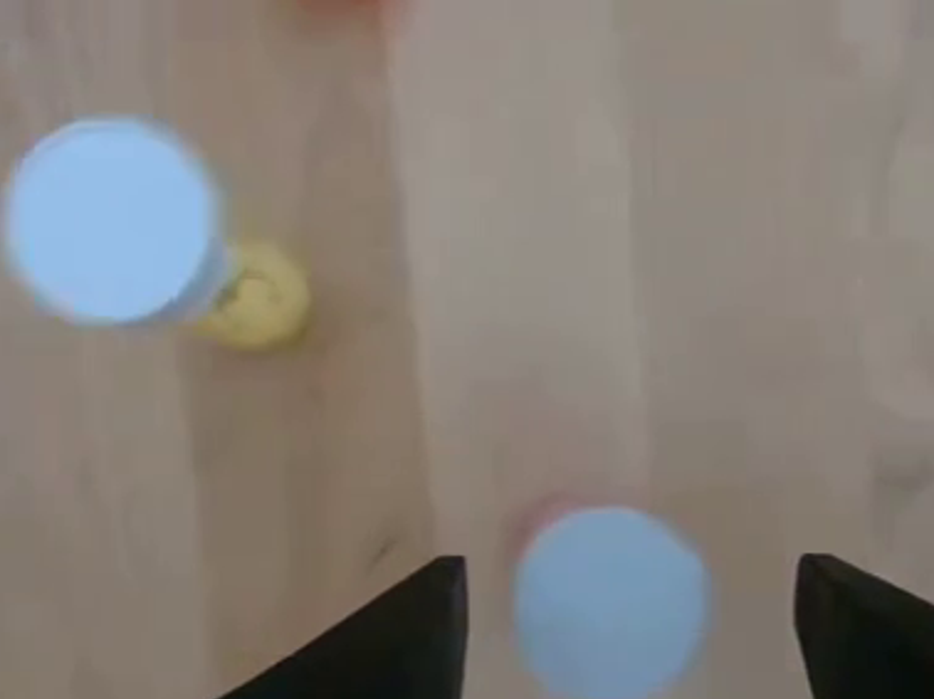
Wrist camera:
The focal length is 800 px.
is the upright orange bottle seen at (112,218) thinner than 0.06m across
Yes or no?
yes
